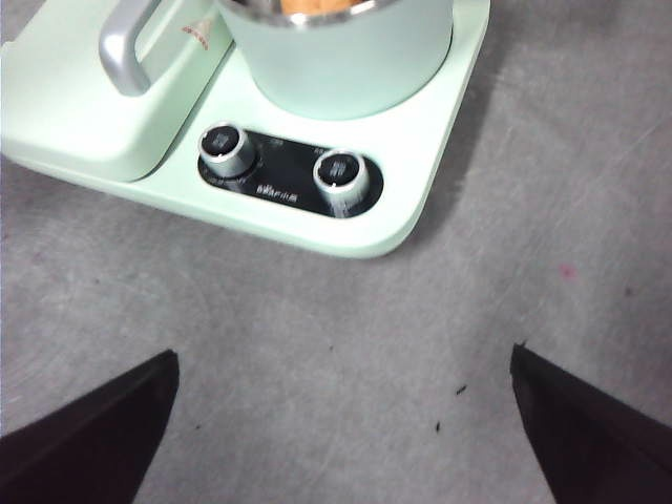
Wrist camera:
If I'm looking through this camera, how far away is the spot at (x=133, y=483), in millimeters?
103 millimeters
Is the spot at (x=573, y=481) more remote from the camera than the spot at (x=260, y=147)?
no
What distance is the spot at (x=434, y=272) from the camera at, in millimeters?
332 millimeters
